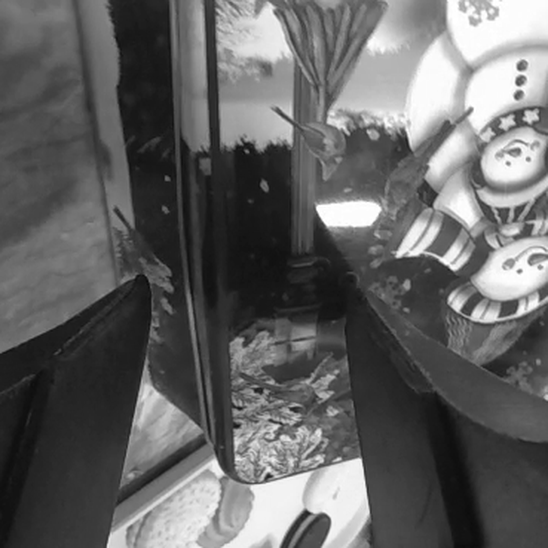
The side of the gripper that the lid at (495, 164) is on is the right.
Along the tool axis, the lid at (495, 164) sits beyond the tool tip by 0.9 inches.
